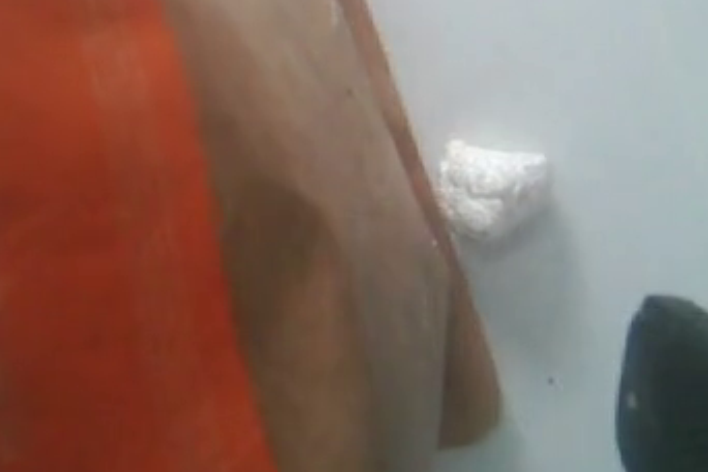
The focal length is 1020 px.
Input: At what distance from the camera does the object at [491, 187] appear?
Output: 18 centimetres
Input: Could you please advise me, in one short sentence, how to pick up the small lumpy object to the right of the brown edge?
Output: Please grip it lightly from both sides, as it may squash or crumble.
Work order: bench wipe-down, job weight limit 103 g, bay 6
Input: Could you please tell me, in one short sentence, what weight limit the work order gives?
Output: The work order gives a weight limit of 103 g.
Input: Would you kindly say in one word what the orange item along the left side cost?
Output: Unknown
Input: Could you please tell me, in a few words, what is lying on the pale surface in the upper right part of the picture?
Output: A crumpled white lump
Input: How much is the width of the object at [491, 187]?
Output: 2 centimetres
